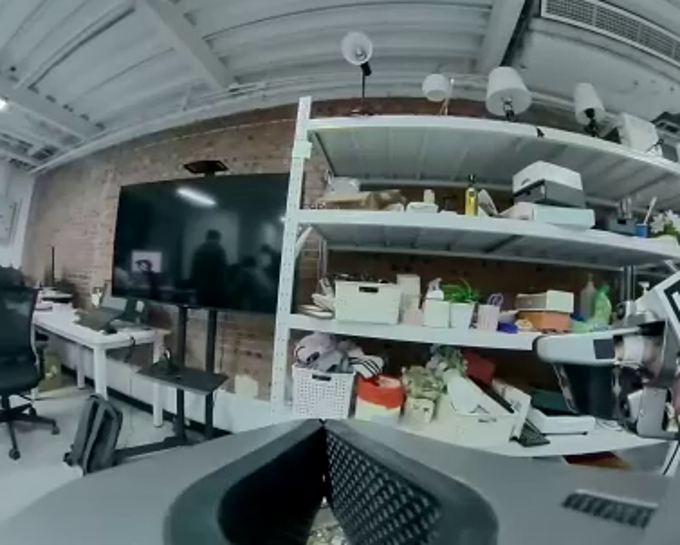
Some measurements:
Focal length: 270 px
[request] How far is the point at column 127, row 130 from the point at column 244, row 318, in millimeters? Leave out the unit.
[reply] 2216
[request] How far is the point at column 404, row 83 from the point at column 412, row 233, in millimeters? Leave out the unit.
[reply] 1226
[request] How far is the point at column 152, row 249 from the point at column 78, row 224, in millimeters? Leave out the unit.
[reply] 2021
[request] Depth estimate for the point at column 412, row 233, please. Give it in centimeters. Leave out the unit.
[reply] 121.5
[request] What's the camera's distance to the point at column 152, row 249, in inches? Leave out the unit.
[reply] 54.2
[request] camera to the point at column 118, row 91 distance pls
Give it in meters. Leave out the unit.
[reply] 1.900
